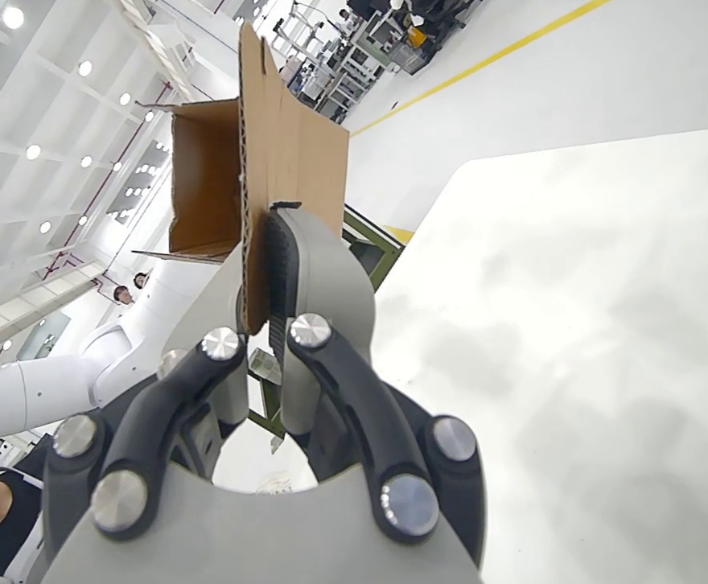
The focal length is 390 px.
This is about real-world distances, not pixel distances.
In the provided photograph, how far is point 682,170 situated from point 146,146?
22.072 feet

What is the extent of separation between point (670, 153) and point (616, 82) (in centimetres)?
134.2

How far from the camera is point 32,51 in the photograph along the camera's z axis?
3.173m

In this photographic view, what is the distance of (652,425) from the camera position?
283mm

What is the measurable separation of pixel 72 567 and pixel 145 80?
6784 mm

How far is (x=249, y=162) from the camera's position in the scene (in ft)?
0.322

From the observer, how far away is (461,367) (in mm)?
459

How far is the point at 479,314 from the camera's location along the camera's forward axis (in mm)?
477

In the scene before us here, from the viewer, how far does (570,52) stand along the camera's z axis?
166.9 centimetres

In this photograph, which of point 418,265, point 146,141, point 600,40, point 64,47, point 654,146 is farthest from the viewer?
point 146,141

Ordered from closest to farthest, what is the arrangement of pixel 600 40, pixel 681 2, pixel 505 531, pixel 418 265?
pixel 505 531 → pixel 418 265 → pixel 681 2 → pixel 600 40

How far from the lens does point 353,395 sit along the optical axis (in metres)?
0.078

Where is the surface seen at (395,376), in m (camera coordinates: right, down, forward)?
(0.053, 0.110, 0.553)

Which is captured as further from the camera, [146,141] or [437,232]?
[146,141]

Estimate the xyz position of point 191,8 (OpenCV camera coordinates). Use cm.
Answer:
(-184.9, -330.4, 376.3)

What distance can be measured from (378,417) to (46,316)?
22.557 ft

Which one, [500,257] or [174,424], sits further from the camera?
[500,257]

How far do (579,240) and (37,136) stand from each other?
5692 millimetres

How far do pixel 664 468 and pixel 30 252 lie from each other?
22.625ft

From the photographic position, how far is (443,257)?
0.597m

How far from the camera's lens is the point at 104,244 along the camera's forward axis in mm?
5617

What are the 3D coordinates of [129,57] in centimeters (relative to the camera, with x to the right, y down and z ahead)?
(-311.4, -328.0, 450.5)

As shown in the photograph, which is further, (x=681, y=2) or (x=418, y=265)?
(x=681, y=2)
